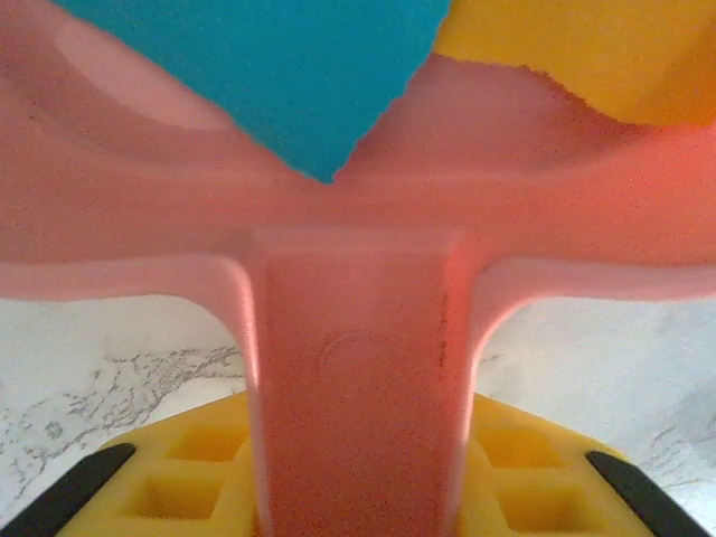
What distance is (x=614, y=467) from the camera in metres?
0.061

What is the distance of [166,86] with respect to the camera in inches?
2.66

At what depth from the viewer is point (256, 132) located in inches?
2.68

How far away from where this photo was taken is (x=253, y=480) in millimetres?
60

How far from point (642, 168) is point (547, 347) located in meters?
0.043

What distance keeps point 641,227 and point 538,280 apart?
0.75 inches

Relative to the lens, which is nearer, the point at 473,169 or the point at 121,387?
the point at 473,169

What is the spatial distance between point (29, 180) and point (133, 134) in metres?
0.016

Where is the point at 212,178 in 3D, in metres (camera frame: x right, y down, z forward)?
(-0.022, -0.014, 0.068)

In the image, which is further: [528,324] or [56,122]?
[528,324]

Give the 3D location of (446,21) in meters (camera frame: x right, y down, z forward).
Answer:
(0.013, -0.035, 0.062)

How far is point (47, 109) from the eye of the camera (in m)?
0.068

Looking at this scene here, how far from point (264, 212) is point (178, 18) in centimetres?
3.1

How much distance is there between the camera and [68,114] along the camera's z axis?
68 millimetres

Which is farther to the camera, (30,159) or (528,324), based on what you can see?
(528,324)

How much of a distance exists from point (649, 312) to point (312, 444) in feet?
0.245

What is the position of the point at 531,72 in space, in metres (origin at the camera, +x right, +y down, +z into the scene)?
(0.027, -0.029, 0.066)

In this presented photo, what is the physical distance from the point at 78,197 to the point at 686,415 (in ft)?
0.436

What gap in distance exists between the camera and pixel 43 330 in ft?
0.298

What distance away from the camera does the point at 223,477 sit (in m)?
0.060

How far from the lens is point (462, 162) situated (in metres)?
0.069
